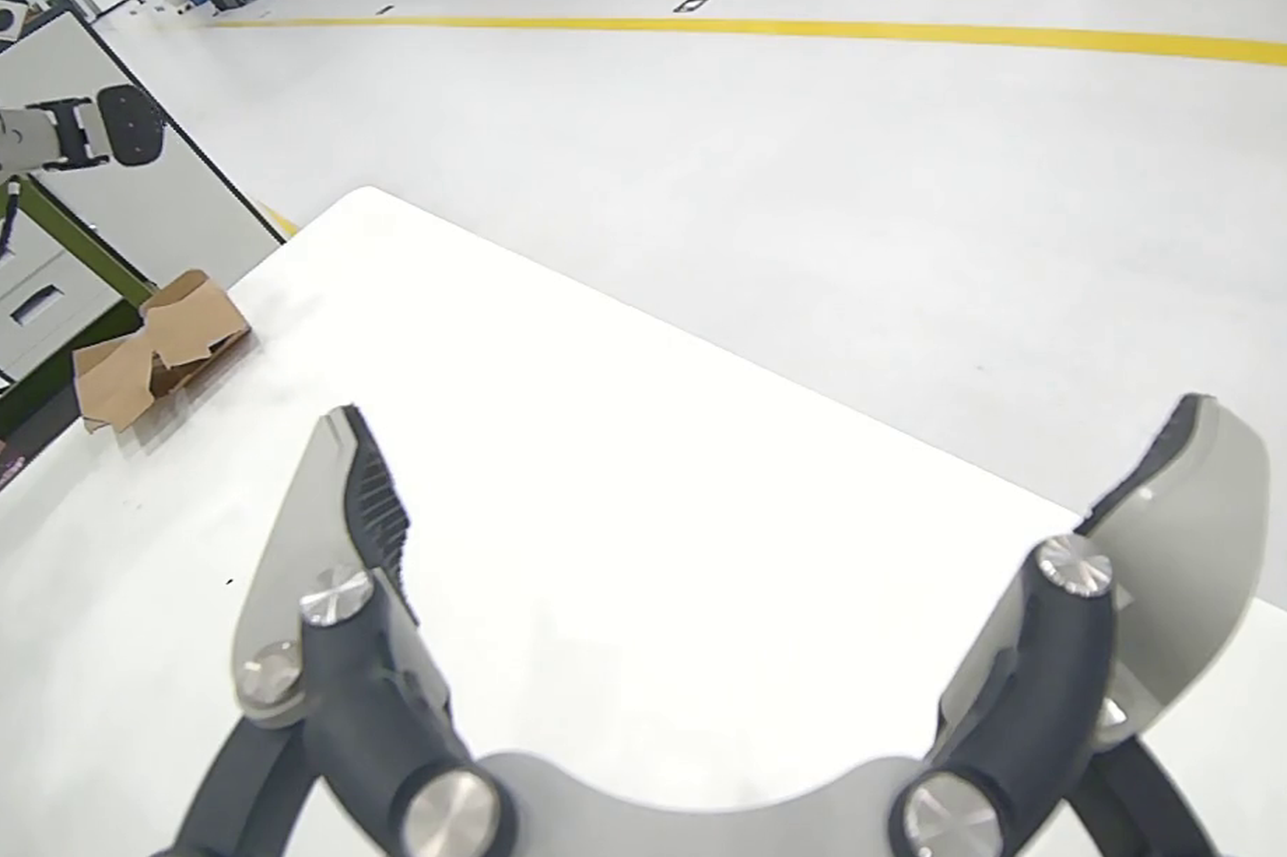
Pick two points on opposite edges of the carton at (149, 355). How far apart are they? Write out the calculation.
Actual size ~ 15.5 cm
Opposite edges: (81, 407), (227, 297)
Apparent size = sqrt((227 - 81)**2 + (407 - 297)**2) = 183 px
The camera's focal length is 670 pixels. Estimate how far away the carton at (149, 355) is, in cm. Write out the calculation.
Distance from the camera = focal length * actual size / apparent size = 670 * 15.5 / 183 = 56.7 cm
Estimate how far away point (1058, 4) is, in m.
1.787
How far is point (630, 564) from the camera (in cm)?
33.9
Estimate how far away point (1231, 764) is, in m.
0.212
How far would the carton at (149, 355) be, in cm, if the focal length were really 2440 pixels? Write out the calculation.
Distance from the camera = focal length * actual size / apparent size = 2440 * 15.5 / 183 = 206.7 cm
